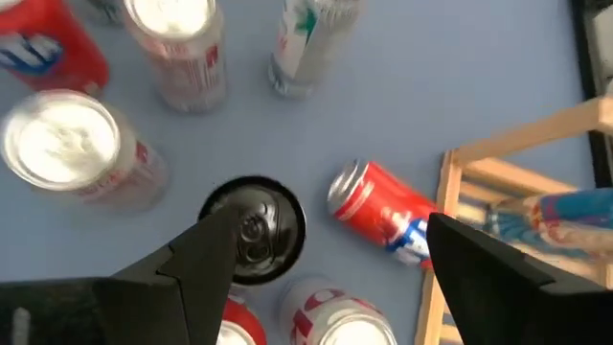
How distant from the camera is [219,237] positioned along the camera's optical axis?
8.0cm

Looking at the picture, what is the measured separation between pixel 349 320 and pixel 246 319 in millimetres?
68

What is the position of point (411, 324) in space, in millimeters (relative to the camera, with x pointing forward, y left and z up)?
(329, -109, -160)

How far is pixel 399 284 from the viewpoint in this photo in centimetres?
33.9

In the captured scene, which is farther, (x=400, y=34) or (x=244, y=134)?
(x=400, y=34)

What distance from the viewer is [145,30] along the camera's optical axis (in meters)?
0.19

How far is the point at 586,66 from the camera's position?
1.488ft

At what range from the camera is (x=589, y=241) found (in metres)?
0.29

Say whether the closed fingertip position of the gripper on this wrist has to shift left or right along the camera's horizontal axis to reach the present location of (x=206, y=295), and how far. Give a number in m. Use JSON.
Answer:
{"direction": "left", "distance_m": 0.034}

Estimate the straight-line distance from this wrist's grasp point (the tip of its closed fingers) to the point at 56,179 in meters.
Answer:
0.16

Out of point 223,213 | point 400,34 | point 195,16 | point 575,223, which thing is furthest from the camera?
point 400,34

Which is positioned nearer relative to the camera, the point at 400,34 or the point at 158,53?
the point at 158,53

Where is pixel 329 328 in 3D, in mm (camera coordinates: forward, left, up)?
(204, -14, -101)

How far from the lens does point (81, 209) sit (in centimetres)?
27.8

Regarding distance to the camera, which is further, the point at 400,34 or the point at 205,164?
the point at 400,34

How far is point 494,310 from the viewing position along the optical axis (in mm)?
76

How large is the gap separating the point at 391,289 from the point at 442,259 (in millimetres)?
263

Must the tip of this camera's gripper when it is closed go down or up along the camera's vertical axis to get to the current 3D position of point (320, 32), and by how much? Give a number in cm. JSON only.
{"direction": "up", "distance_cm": 12.0}

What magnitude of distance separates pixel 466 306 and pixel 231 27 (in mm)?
342

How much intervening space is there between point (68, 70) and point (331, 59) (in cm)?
20.9

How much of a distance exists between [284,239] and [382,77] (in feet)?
0.91

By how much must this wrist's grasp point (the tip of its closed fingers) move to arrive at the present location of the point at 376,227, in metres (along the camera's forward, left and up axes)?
(0.183, -0.053, -0.032)

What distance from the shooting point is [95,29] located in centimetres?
30.0

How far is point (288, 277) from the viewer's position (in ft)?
1.03

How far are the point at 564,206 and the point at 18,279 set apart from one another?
48.3 centimetres

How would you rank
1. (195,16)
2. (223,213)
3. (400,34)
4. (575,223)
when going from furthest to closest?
(400,34)
(575,223)
(195,16)
(223,213)

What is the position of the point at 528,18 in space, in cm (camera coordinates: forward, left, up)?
(45.3, -32.2, 22.8)
